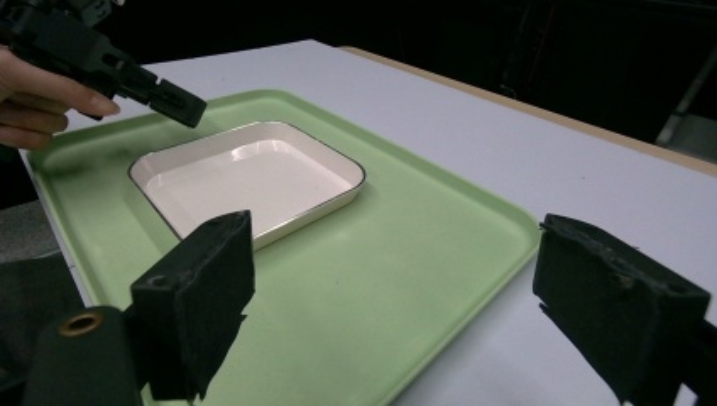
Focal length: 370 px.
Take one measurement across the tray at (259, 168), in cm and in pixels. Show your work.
Physical size ≈ 15.7 cm
Opposite edges: (161, 214), (349, 158)
Size in the image = √((349 − 161)² + (214 − 158)²) = 196 px
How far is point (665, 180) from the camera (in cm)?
36.6
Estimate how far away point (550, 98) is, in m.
1.65
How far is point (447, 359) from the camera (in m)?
0.20
